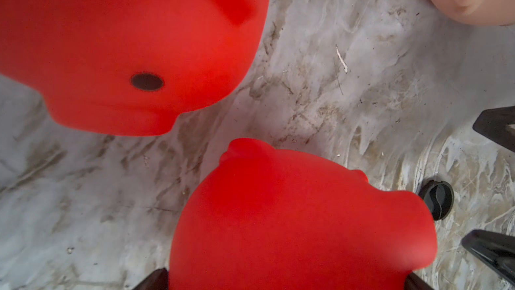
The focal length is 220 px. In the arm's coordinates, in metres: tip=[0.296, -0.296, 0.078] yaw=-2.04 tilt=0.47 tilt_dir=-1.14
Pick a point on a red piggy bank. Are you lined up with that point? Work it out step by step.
Red piggy bank: pixel (297, 248)
Where the gripper would land: (282, 278)
Offset right in the image ≈ 0.000 m
Offset up in the image ≈ 0.022 m
Image right, in the arm's axes = (cos(yaw), sin(yaw)) = (cos(-2.04), sin(-2.04)) = (-0.452, -0.892)
Image up, in the arm's axes = (-sin(yaw), cos(yaw)) = (0.892, -0.452)
Move = offset right × image right + offset up × image up = 0.000 × (-0.452, -0.892) + 0.022 × (0.892, -0.452) = (0.020, -0.010) m
Goal = tip + move = (0.296, -0.296) + (0.020, -0.010) = (0.316, -0.306) m
Length of the move = √(0.020² + (-0.010)²) = 0.022 m
Lined up (within 0.02 m)? 0.022 ≥ 0.02, so no
